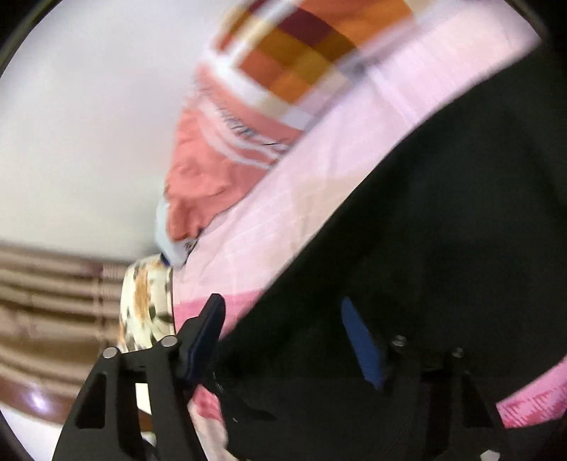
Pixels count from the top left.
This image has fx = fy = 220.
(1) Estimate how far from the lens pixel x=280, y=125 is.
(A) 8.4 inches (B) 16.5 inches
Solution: A
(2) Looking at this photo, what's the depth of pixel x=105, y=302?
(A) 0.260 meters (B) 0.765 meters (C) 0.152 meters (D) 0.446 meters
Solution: B
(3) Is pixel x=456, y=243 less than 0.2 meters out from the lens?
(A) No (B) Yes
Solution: B
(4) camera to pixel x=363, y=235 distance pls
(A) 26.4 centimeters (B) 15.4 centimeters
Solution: B
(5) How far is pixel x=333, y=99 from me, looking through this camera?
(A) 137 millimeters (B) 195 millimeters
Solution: B
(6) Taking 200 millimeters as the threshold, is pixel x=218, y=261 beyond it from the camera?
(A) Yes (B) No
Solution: A
